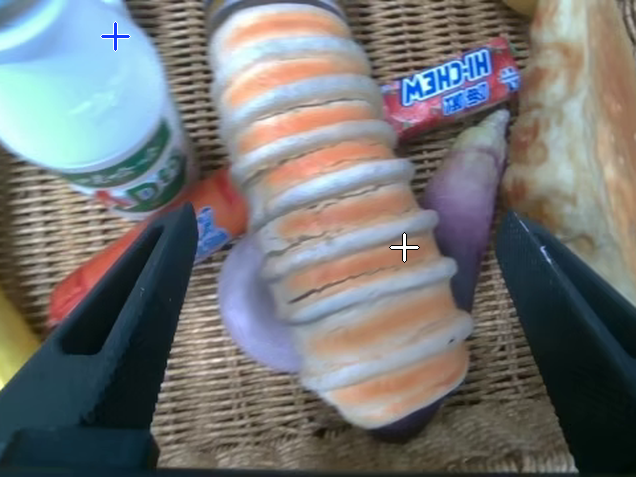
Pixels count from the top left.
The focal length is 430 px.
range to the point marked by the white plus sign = 14.1 cm.
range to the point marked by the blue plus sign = 10.9 cm.
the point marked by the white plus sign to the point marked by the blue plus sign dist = 10.2 cm.
